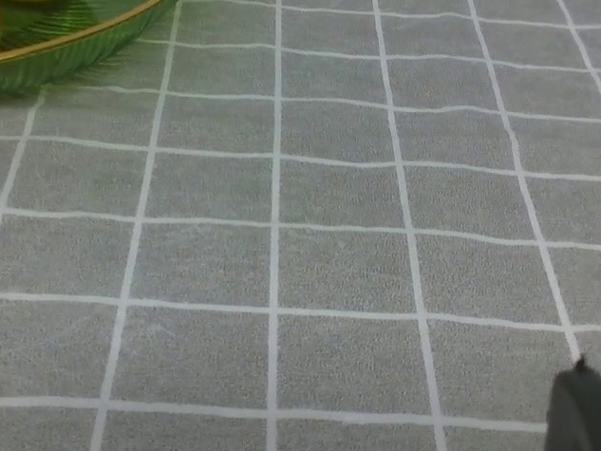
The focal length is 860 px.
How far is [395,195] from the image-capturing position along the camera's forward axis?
1.069 ft

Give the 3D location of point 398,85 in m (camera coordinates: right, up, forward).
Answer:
(0.043, 0.061, 0.379)

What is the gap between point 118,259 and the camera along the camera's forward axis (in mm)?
289

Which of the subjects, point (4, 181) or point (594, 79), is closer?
point (4, 181)

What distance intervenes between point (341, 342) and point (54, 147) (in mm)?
139

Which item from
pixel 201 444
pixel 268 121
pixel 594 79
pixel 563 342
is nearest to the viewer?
pixel 201 444

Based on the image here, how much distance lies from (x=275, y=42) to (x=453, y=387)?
0.646ft

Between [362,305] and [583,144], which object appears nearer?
[362,305]

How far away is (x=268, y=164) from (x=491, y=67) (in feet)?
0.418

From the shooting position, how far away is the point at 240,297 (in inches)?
11.07

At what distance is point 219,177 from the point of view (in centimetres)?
32.5

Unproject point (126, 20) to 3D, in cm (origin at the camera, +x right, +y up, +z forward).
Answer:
(-6.6, 7.8, 32.7)

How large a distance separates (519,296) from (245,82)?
5.95 inches

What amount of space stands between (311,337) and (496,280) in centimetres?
7.0

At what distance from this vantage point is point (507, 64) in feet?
1.306

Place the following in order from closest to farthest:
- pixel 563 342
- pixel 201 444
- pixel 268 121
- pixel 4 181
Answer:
pixel 201 444, pixel 563 342, pixel 4 181, pixel 268 121

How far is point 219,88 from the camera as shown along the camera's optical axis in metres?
0.365

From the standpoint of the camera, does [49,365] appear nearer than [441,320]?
Yes

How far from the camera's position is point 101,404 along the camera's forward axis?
0.247 meters

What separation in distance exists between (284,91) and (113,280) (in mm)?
127

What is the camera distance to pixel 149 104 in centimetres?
35.3

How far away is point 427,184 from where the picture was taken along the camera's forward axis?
331 millimetres

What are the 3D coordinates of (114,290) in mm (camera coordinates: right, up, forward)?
(-61, -21, 279)
